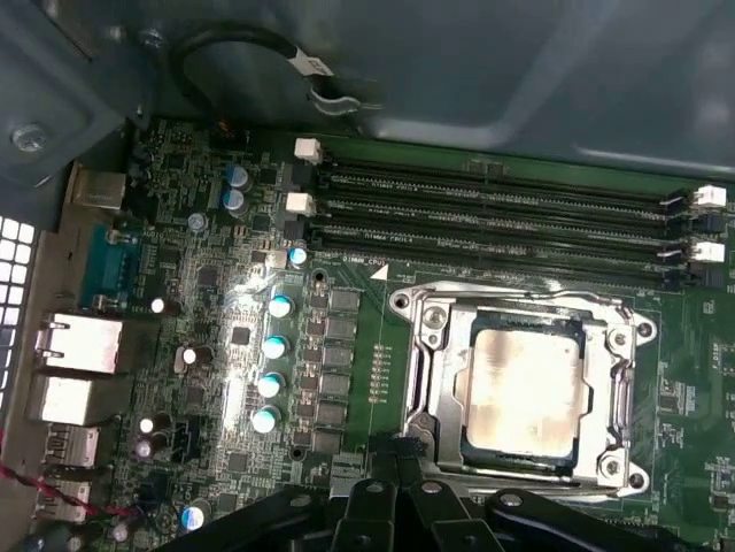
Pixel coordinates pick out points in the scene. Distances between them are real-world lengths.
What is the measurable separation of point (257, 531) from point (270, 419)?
2.72 inches

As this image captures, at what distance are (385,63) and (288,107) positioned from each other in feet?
0.149

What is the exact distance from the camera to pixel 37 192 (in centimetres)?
13.8

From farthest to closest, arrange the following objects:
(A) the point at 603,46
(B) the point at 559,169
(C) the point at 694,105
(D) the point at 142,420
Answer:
(B) the point at 559,169, (D) the point at 142,420, (C) the point at 694,105, (A) the point at 603,46

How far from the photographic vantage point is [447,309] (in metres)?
0.171

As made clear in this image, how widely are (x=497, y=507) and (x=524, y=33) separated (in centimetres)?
12.0

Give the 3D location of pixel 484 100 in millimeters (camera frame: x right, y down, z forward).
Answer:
(39, -61, 152)

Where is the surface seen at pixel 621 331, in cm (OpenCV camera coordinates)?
(9.6, 1.9, 17.1)

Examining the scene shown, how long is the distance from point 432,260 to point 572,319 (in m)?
0.057

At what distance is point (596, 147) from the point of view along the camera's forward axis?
0.567 feet

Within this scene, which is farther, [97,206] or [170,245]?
[170,245]

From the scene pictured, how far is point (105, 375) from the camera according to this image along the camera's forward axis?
15.2 centimetres

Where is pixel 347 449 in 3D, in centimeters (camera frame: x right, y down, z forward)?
(-0.8, 6.3, 17.1)

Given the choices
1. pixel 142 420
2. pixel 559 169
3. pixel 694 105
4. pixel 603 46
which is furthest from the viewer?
pixel 559 169

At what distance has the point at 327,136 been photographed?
0.598 feet

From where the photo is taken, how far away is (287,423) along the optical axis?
0.171m

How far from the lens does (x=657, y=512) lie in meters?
0.169

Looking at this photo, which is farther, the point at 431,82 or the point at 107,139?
the point at 107,139

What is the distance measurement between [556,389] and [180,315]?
0.474ft

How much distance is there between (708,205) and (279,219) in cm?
16.1

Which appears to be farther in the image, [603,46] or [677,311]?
[677,311]

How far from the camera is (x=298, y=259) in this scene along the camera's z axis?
0.557ft

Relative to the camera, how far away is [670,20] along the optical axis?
10.5cm
